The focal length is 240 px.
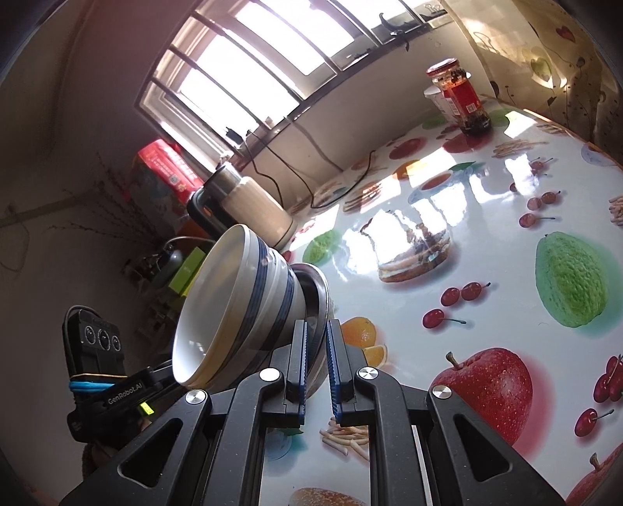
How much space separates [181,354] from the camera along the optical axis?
15.1 centimetres

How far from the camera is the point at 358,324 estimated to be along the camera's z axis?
248mm

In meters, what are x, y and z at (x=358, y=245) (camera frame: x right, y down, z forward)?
(0.069, -0.027, 0.341)

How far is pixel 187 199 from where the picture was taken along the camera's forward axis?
2.257ft

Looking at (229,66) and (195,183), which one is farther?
(195,183)

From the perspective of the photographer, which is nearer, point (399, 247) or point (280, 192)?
point (399, 247)

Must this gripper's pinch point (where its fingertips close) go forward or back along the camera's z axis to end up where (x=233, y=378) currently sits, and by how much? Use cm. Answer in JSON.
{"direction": "back", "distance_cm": 2.2}

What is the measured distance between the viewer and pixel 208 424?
58 mm

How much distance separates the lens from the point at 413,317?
203 mm

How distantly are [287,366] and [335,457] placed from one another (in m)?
0.148

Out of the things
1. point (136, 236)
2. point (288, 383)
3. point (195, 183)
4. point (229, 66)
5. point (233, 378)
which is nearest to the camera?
point (288, 383)

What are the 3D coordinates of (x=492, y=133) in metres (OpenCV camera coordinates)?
(0.295, -0.214, 0.262)

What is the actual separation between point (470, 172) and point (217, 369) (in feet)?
1.157

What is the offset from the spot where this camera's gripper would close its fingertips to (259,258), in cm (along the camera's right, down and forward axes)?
(-2.7, -4.0, -1.0)

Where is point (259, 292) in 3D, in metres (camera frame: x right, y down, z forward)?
(-0.024, 0.013, 0.110)

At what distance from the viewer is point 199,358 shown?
15.4 cm

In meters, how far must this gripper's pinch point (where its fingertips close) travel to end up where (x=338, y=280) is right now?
0.197

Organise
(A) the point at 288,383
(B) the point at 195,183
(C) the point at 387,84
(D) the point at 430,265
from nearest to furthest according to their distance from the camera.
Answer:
(A) the point at 288,383 < (D) the point at 430,265 < (C) the point at 387,84 < (B) the point at 195,183

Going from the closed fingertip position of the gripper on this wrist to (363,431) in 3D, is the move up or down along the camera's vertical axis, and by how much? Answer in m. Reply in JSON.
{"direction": "down", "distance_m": 0.101}

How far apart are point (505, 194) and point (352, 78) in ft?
1.634

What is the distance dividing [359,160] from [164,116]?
2.531 feet

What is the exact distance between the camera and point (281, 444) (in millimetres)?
200

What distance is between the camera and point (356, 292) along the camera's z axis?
0.282 m

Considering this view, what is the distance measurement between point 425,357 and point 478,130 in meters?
0.372

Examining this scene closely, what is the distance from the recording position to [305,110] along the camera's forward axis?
564mm

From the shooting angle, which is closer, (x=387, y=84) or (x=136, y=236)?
(x=387, y=84)

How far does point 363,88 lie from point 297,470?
735 mm
